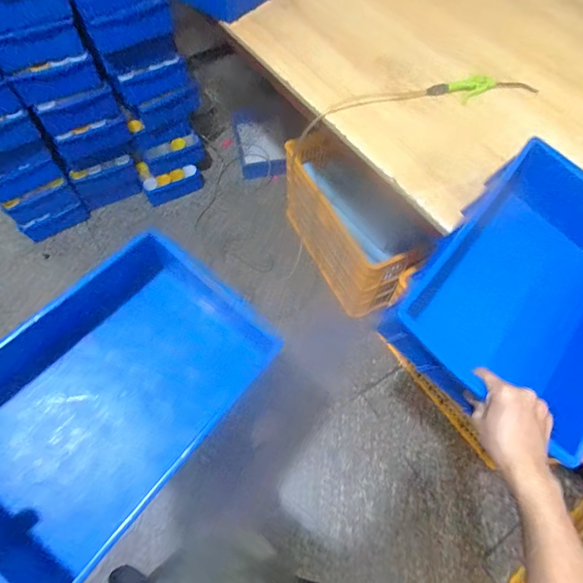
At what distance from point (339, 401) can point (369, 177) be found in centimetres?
79.6

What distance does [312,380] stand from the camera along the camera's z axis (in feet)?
4.322

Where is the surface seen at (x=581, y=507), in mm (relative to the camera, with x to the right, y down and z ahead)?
(904, 672, 1137)

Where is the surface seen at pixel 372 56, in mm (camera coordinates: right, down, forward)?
(219, -635, 984)

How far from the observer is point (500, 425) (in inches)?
15.57

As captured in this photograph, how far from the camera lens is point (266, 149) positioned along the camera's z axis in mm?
1811

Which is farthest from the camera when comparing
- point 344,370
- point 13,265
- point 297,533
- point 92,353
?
point 13,265

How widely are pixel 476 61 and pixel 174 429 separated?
120.9cm

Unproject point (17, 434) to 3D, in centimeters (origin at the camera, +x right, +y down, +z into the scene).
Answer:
(-36.8, 19.2, 49.1)

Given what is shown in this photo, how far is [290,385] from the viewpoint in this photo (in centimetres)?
131.2

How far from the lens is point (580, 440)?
436 mm

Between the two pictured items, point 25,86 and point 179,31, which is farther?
point 179,31

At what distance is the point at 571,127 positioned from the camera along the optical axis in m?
0.844

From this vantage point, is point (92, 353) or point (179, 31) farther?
point (179, 31)

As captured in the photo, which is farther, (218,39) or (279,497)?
(218,39)

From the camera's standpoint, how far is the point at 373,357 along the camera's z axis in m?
1.382

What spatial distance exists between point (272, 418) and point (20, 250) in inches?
49.47

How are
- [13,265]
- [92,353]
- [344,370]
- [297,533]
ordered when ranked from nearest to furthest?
[92,353] < [297,533] < [344,370] < [13,265]

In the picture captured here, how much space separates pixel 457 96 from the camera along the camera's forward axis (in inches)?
35.71

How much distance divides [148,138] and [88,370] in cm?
127.9

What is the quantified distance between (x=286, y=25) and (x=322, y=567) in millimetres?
1573

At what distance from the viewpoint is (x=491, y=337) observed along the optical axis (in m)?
0.576

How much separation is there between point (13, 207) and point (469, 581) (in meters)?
2.025
